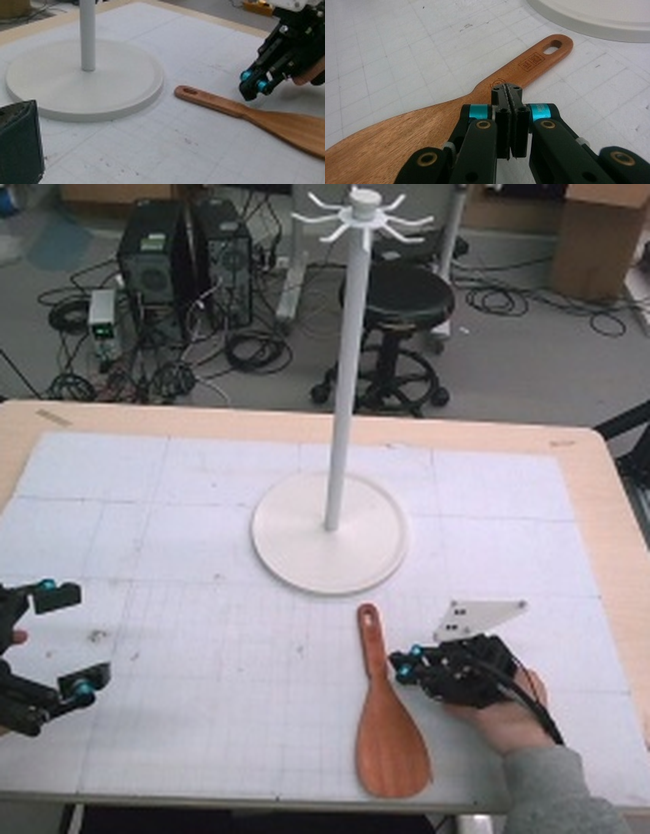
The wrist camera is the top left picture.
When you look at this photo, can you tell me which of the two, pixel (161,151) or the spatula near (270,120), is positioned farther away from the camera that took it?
spatula near (270,120)
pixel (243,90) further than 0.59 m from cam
no
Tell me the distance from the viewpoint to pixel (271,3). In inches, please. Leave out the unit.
14.7
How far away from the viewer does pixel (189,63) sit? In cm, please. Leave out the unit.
50.0
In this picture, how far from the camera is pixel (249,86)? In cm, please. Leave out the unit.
39.3
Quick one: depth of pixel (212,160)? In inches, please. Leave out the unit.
12.5
